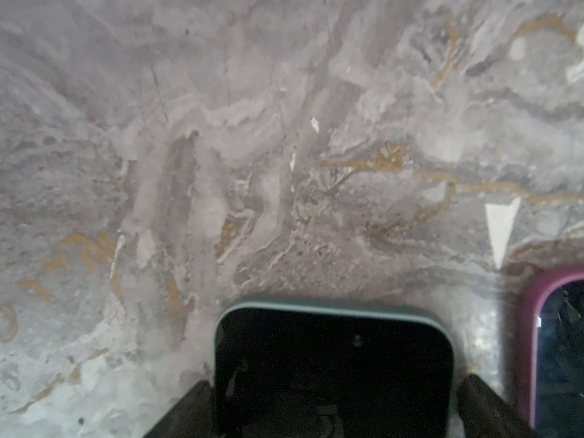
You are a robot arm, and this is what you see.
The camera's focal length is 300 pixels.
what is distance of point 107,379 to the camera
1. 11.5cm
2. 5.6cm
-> 1
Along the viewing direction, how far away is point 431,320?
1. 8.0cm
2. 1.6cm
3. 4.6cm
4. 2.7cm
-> 1
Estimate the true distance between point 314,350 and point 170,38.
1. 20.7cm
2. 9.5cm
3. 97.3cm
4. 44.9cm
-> 2
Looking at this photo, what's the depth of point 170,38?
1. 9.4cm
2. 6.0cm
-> 1
